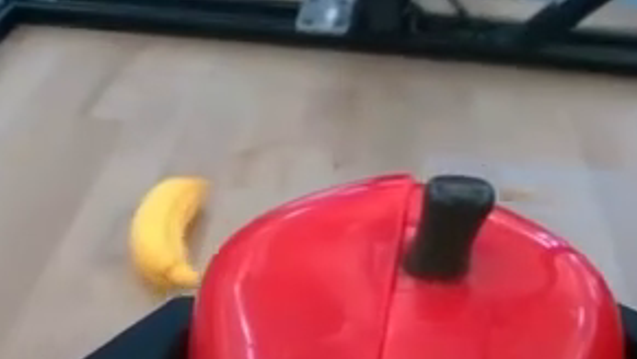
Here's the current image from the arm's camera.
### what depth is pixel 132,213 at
50.1 cm, roughly.

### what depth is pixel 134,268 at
45.7 cm, roughly.

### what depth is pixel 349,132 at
59.7 cm, roughly.

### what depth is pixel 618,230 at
50.6 cm, roughly.

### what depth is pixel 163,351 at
8.7 cm, roughly.

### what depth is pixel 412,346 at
7.6 cm, roughly.

